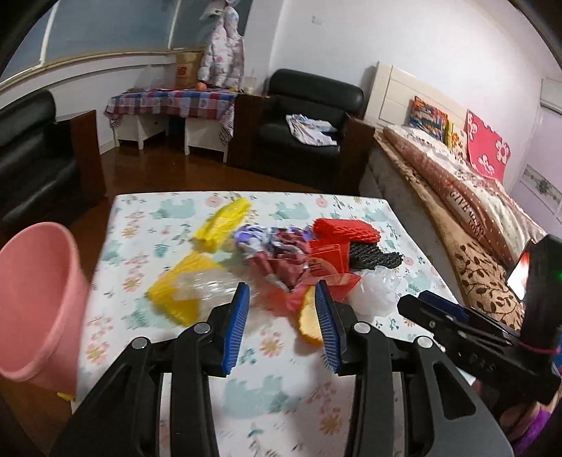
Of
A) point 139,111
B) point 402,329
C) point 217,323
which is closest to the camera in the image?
point 217,323

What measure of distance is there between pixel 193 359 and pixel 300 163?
1401 millimetres

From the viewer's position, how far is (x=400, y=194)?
77.6cm

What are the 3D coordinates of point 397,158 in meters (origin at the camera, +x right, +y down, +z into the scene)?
(0.564, -0.356, 0.902)

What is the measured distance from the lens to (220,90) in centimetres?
138.7

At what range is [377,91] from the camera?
4.695 feet

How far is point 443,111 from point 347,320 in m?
2.263

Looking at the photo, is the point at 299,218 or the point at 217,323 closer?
the point at 217,323

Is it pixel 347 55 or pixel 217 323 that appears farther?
pixel 347 55

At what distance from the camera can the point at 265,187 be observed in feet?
4.493

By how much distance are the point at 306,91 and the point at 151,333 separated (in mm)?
1872

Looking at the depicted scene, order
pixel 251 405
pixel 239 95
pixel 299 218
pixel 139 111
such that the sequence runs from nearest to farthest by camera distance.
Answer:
1. pixel 251 405
2. pixel 299 218
3. pixel 239 95
4. pixel 139 111

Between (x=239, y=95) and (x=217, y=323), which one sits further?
(x=239, y=95)

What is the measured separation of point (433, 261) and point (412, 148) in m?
0.632

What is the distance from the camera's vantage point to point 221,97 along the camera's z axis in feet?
4.029

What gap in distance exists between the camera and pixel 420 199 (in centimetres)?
60.6

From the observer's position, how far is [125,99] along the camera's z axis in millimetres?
1236

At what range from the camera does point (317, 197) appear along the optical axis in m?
0.386

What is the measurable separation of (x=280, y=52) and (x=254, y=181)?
1317 mm

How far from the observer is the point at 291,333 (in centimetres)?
20.0

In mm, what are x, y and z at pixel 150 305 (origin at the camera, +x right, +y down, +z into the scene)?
(-136, 77, 184)

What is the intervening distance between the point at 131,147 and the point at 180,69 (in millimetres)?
868

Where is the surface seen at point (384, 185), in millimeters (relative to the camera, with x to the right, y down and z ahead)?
(504, -225, 964)
